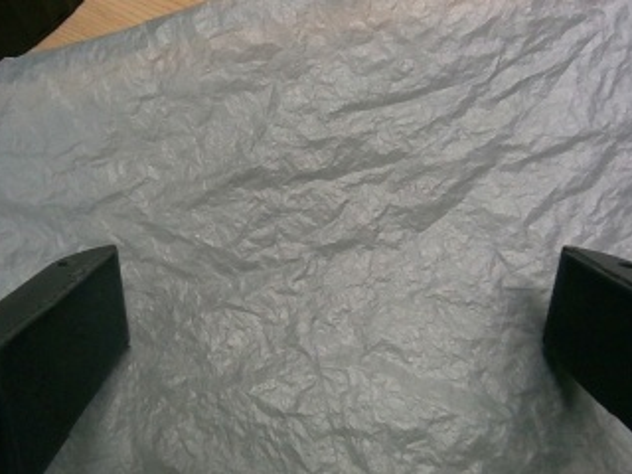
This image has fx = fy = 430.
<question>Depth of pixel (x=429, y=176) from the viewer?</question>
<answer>5.4 inches</answer>
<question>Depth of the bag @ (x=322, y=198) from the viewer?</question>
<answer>5.2 inches</answer>
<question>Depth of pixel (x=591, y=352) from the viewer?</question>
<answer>3.4 inches</answer>
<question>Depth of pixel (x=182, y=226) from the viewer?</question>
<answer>5.0 inches</answer>
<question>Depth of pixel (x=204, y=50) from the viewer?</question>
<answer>5.8 inches</answer>
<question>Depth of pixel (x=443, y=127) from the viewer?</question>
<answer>5.7 inches</answer>
